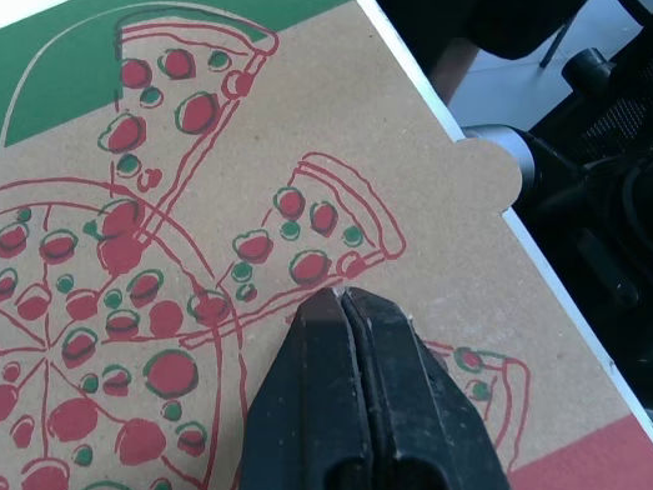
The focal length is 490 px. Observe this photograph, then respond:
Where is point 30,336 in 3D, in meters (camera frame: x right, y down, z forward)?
(-0.065, 0.020, 0.104)

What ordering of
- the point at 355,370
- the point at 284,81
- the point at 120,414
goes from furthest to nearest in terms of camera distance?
the point at 284,81 → the point at 120,414 → the point at 355,370

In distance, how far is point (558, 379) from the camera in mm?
96

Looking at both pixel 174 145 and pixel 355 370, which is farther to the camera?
pixel 174 145

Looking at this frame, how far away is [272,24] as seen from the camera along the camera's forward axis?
13.4 centimetres

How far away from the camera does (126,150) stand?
12.1cm

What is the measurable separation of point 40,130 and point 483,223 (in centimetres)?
11.3

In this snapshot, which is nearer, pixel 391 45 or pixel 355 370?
pixel 355 370

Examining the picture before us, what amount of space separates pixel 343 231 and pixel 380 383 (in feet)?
0.16

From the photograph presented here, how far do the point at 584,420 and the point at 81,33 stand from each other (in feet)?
0.51

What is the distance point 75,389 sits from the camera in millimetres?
99

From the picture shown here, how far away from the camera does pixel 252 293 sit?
10.6 centimetres

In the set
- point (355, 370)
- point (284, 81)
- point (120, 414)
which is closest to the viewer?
point (355, 370)

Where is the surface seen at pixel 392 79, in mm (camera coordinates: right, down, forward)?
(17, -42, 126)

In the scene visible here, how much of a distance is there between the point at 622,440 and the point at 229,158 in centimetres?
10.0

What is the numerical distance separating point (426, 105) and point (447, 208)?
29 millimetres

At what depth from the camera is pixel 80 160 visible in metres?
0.12

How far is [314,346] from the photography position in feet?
0.24

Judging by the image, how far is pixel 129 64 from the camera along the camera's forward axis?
13.1 cm

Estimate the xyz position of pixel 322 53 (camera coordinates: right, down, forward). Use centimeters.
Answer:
(-0.1, -5.0, 12.9)

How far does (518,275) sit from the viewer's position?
10.4 cm
